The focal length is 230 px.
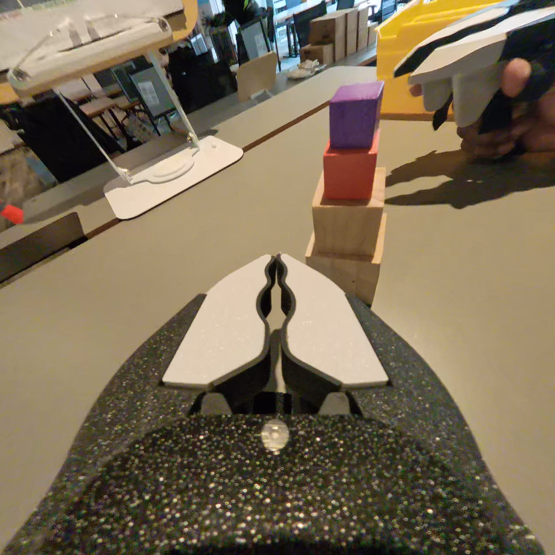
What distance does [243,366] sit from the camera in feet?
0.224

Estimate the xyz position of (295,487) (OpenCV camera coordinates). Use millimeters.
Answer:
(3, 39, 43)

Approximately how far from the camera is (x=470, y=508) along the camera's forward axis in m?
0.041

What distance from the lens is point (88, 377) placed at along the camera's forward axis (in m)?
0.196

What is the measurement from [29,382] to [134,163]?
191.7 centimetres

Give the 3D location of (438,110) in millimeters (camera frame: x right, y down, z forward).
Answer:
(166, -171, 239)

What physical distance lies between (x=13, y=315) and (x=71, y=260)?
0.083m

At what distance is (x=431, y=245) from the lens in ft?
0.685

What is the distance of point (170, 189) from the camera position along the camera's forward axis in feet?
1.195

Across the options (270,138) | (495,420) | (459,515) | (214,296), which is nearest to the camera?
(459,515)

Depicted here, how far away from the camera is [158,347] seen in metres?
0.073

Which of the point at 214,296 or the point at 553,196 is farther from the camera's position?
the point at 553,196

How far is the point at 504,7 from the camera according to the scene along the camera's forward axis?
185 millimetres

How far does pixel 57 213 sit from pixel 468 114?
57.6 centimetres

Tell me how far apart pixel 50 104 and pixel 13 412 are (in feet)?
10.821

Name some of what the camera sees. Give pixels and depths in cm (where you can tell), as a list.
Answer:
- purple cube [353,119]: 10.4 cm
- large plain wood cube [341,273]: 16.6 cm
- yellow bin [397,66]
- red cube [351,175]: 12.0 cm
- smaller wood cube [346,227]: 13.9 cm
- white stand [175,177]: 38.0 cm

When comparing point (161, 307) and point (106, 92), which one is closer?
point (161, 307)

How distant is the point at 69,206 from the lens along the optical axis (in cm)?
40.7
